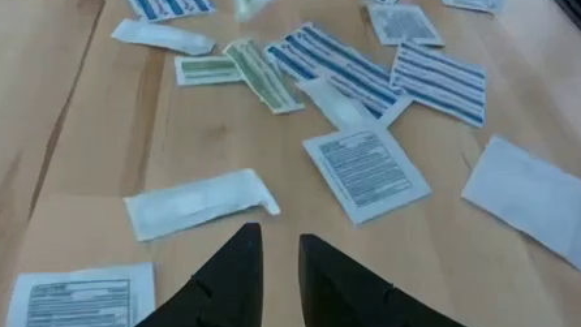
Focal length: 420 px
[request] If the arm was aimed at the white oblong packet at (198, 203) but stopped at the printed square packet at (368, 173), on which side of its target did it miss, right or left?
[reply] right
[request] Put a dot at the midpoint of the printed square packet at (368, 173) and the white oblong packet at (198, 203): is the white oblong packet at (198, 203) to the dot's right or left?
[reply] left
